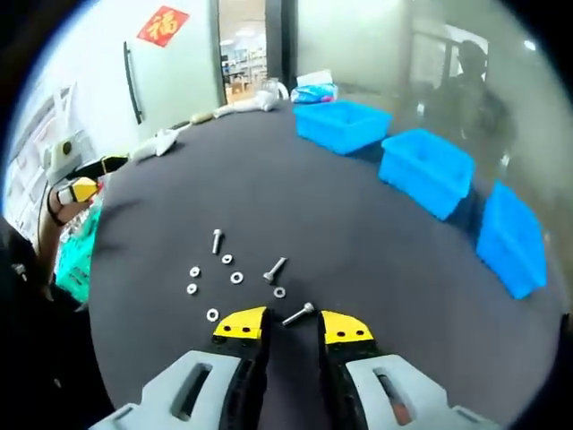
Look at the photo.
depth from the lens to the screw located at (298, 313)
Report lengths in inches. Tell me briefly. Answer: Roughly 4.8 inches.
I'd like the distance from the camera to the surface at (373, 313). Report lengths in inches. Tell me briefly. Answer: Around 4.8 inches.
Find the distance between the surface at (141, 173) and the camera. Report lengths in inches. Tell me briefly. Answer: Roughly 10.8 inches.
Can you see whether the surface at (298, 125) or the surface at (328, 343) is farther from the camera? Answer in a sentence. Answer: The surface at (298, 125) is the farther one.
